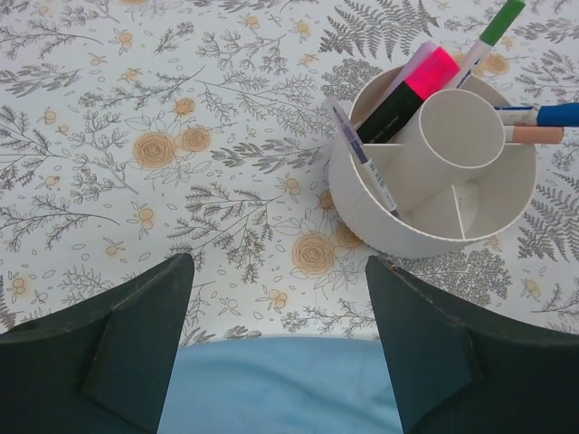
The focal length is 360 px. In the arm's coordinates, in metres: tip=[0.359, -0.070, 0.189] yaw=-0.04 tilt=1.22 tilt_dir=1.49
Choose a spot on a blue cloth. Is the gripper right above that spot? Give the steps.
Blue cloth: pixel (280, 384)
Where the gripper would land: (259, 305)
Offset right in the picture: about 0.018 m
Offset up in the picture: about -0.062 m
Picture right, in the arm's axes = (cos(yaw), sin(yaw)) = (cos(-0.04), sin(-0.04)) = (0.999, -0.040)
Picture up, in the arm's axes = (-sin(yaw), cos(yaw)) = (0.040, 0.999)
Move = offset right * picture right + offset up * picture up = 0.018 * (0.999, -0.040) + (-0.062) * (0.040, 0.999) = (0.016, -0.063) m
Target = tip + move = (0.359, -0.070) + (0.016, -0.063) = (0.375, -0.133) m
Distance to move = sqrt(0.016^2 + (-0.063)^2) = 0.065 m
Lined up (within 0.02 m)? 0.065 >= 0.02, so no
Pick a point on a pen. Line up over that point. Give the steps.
Pen: pixel (342, 122)
Where the gripper would land: (259, 305)
Offset right in the picture: about 0.047 m
Offset up in the picture: about 0.109 m
Picture right, in the arm's axes = (cos(yaw), sin(yaw)) = (cos(-0.04), sin(-0.04)) = (0.999, -0.040)
Picture up, in the arm's axes = (-sin(yaw), cos(yaw)) = (0.040, 0.999)
Move = offset right * picture right + offset up * picture up = 0.047 * (0.999, -0.040) + 0.109 * (0.040, 0.999) = (0.051, 0.107) m
Target = tip + move = (0.359, -0.070) + (0.051, 0.107) = (0.410, 0.037) m
Distance to move = sqrt(0.051^2 + 0.107^2) = 0.119 m
Already lined up (within 0.02 m)? 0.119 >= 0.02, so no
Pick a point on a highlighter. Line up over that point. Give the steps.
Highlighter: pixel (439, 68)
Where the gripper would land: (259, 305)
Offset right in the picture: about 0.117 m
Offset up in the picture: about 0.154 m
Picture right, in the arm's axes = (cos(yaw), sin(yaw)) = (cos(-0.04), sin(-0.04)) = (0.999, -0.040)
Picture up, in the arm's axes = (-sin(yaw), cos(yaw)) = (0.040, 0.999)
Move = offset right * picture right + offset up * picture up = 0.117 * (0.999, -0.040) + 0.154 * (0.040, 0.999) = (0.123, 0.149) m
Target = tip + move = (0.359, -0.070) + (0.123, 0.149) = (0.482, 0.079) m
Distance to move = sqrt(0.123^2 + 0.149^2) = 0.193 m
Already lined up (within 0.02 m)? 0.193 >= 0.02, so no
